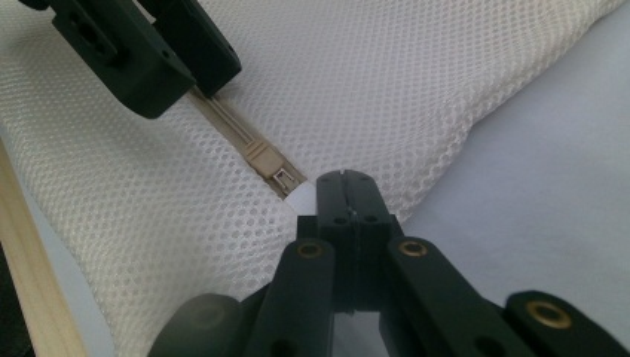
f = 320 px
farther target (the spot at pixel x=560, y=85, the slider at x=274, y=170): the spot at pixel x=560, y=85
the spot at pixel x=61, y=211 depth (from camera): 110 mm
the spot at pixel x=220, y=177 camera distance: 113 mm
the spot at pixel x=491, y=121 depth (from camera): 151 mm
